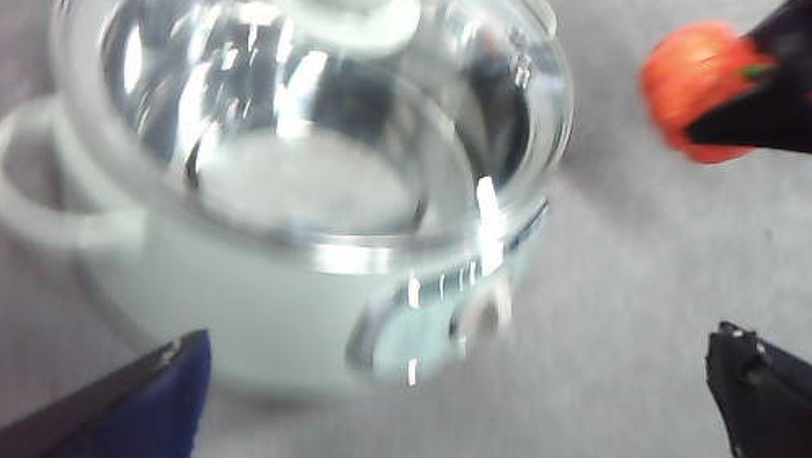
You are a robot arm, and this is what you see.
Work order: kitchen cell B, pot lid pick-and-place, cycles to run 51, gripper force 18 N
How far must I translate sideways so my jaws align with the pot near x=280, y=251?
It's 7.0 cm left.
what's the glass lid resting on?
The glass lid is on the pale green pot.
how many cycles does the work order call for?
51 cycles
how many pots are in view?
one
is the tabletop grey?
yes, it's grey
would 9 cm of forward travel leave the gripper short of the pot near x=280, y=251
(yes/no)
Yes.
